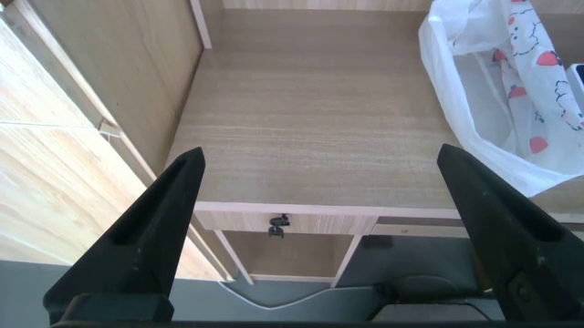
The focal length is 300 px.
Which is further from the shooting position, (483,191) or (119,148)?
(119,148)

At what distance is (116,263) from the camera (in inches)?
2.96

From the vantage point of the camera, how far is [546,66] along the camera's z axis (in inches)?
16.60

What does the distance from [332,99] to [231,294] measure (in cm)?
80.9

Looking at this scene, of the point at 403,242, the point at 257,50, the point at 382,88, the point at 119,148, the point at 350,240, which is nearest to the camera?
the point at 119,148

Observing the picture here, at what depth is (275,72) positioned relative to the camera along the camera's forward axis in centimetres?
55.8

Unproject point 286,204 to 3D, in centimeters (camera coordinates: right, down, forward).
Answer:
(-1.0, 4.4, 41.3)

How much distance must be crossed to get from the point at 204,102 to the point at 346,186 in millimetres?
279

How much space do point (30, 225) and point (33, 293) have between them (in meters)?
0.645

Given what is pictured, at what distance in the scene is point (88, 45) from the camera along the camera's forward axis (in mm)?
304

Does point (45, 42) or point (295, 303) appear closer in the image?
point (45, 42)

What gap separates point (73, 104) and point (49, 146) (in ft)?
0.364

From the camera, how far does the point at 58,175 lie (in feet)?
1.438

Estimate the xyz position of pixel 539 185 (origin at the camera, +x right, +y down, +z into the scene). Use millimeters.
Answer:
(298, 15, 366)

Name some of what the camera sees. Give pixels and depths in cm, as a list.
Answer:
- shopping bag (511,91): 50.4 cm

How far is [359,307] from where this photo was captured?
40.46 inches

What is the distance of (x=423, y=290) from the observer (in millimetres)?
1058

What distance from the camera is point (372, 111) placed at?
1.670ft
